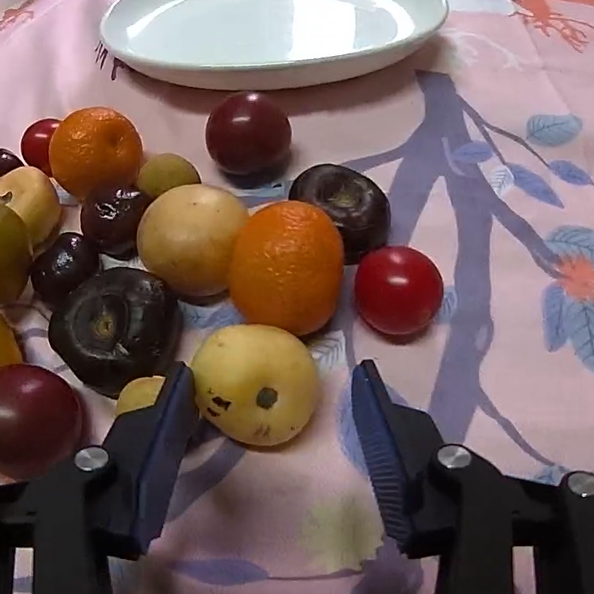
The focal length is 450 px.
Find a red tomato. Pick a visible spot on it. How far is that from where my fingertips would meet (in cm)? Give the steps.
Where the fingertips would meet: at (278, 384), depth: about 12.9 cm
Red tomato: at (396, 282), depth: about 14.6 cm
Forward = object depth - fingertip depth = 14.6 - 12.9 = 1.7 cm
Right of the fingertips: about 4.0 cm
Down from the fingertips: about -2.9 cm
Total distance = sqrt(forward^2 + right^2 + down^2) = sqrt(1.7^2 + 4.0^2 + (-2.9)^2) = 5.2 cm
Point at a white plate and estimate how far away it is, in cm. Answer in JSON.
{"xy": [274, 19], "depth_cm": 31.4}
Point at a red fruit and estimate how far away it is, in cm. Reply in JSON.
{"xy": [24, 413], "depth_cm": 11.6}
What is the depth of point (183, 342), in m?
0.163
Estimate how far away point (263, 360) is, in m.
0.120
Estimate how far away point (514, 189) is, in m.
0.196
